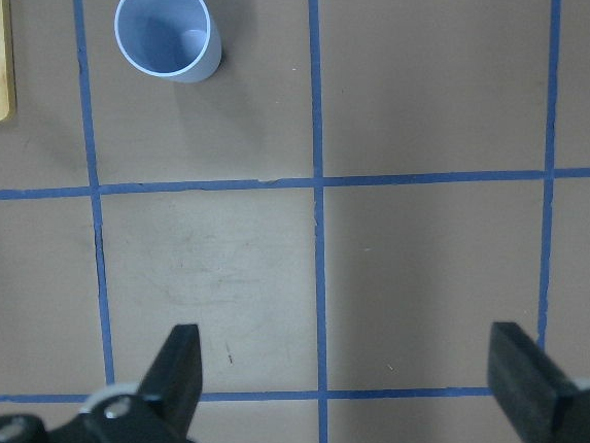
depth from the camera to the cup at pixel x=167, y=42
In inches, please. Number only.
18.9
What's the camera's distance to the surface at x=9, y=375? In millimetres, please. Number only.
555
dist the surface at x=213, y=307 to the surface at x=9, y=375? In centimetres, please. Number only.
25.0
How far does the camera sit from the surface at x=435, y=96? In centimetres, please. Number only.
48.3
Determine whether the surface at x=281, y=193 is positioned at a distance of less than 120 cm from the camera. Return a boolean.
True
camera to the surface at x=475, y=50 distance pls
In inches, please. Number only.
18.6
